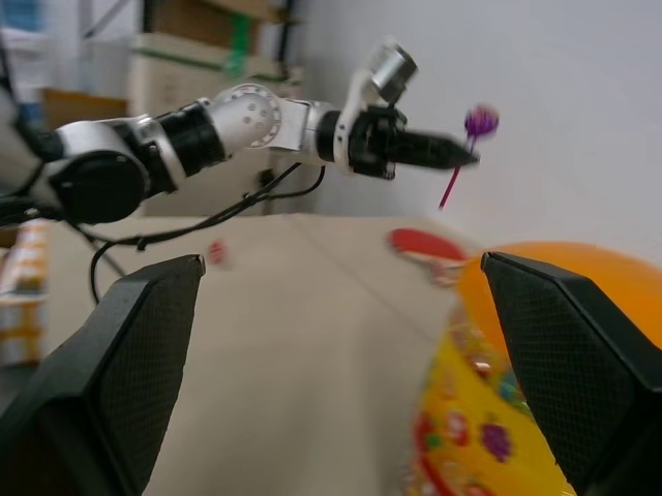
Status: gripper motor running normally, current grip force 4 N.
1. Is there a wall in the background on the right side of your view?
Yes, there is a plain pale wall in the background on the right.
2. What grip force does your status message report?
The status message reports a grip force of 4 N.
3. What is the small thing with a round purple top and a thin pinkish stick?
It looks like a lollipop.
4. Order the point at (120, 284) and the point at (232, 137) by distance to the camera: which is closest? Return JSON.
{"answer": "point at (120, 284)"}
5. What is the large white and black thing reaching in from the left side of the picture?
It is a robot arm with a gripper at its end.
6. is the red paddle located at (424, 245) further away than 150 cm from cam
Return JSON.
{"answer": false}
